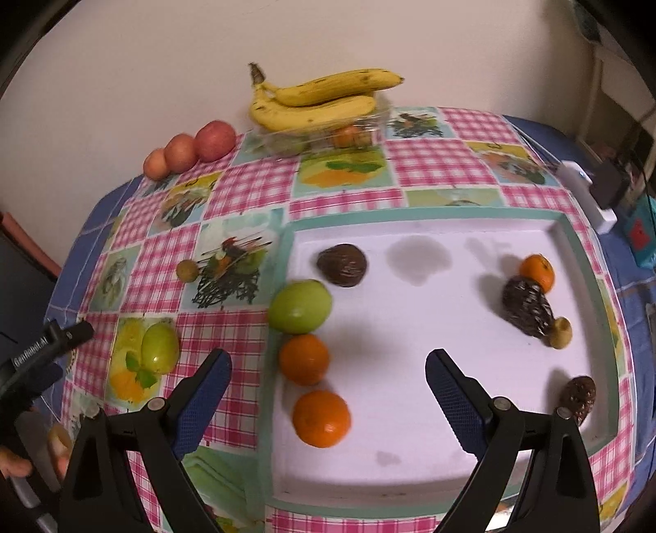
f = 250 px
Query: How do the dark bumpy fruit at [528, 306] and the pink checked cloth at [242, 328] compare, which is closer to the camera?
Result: The dark bumpy fruit is the nearer one.
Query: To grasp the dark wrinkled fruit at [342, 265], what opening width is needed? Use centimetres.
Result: 3.6 centimetres, roughly.
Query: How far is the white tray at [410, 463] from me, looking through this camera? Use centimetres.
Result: I'd estimate 12.8 centimetres.
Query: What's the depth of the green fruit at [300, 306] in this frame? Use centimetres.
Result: Looks like 16.0 centimetres.
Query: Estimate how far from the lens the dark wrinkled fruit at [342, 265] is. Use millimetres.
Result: Looks like 179 millimetres.
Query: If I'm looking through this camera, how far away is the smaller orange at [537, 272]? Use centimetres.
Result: The camera is 14.4 centimetres from the smaller orange at [537, 272].
